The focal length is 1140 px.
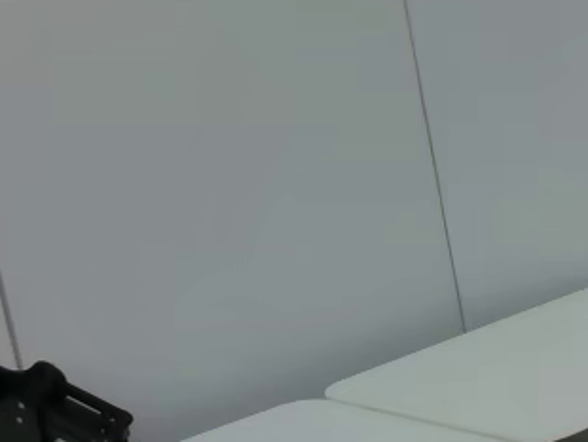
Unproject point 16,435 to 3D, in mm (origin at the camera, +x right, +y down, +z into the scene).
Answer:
(-143, 111, 597)

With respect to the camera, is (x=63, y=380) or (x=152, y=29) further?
(x=152, y=29)

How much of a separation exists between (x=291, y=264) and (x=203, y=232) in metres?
0.085

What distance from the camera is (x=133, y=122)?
2.958ft

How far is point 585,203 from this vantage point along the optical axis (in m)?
1.118

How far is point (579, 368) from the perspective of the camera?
0.849m

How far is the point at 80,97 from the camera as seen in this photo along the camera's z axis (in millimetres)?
882

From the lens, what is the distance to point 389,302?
3.344ft

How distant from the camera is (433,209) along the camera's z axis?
1036mm

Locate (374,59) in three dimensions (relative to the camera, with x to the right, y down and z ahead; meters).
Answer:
(0.070, -0.141, 0.999)

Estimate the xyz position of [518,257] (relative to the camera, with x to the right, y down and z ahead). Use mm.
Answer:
(213, 34, 1084)

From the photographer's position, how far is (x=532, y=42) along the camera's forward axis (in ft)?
3.535

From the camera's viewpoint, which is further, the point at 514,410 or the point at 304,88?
the point at 304,88

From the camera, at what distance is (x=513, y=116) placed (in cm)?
107.2

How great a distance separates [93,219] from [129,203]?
0.102ft

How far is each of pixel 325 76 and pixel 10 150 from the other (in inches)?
10.83

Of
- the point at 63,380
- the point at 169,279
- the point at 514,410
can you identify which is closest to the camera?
the point at 63,380

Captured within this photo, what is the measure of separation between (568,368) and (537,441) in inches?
6.07

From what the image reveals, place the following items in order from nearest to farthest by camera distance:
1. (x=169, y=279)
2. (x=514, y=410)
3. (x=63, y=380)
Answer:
(x=63, y=380) < (x=514, y=410) < (x=169, y=279)

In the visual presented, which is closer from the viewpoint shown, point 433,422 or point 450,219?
point 433,422

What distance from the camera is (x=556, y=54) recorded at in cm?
109.1

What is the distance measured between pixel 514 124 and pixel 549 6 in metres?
0.117

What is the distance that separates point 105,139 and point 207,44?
0.379 ft
